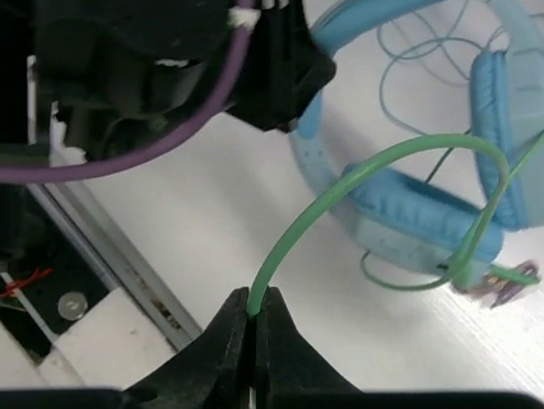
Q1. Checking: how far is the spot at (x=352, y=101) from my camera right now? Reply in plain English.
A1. It's 0.556 meters away.

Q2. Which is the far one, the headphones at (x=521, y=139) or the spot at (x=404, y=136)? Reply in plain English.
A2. The spot at (x=404, y=136), I'd say.

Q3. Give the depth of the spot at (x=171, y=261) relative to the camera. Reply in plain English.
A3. 0.522 meters, roughly.

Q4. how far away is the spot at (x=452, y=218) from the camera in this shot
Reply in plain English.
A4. Roughly 0.306 meters.

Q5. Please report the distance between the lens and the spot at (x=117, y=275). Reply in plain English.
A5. It's roughly 0.521 meters from the lens.

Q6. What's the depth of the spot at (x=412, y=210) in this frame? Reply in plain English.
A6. I'd estimate 0.306 meters.

